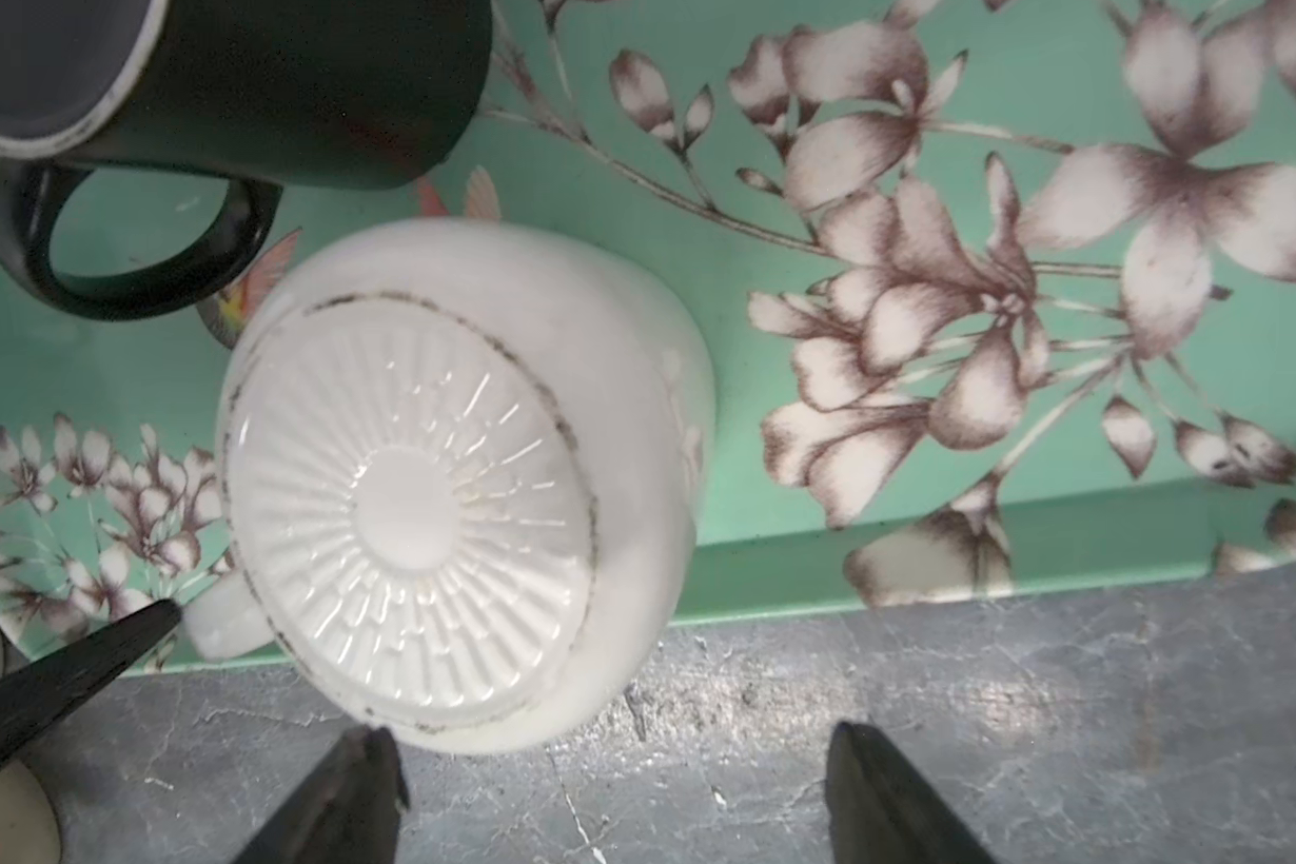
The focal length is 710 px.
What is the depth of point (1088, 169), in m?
0.15
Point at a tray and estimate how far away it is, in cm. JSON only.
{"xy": [1059, 232], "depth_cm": 15.9}
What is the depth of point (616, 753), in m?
0.22
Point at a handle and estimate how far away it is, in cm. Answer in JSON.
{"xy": [34, 188], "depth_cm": 14.2}
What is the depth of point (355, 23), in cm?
14.0
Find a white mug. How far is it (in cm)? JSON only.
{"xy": [462, 433], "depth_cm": 10.6}
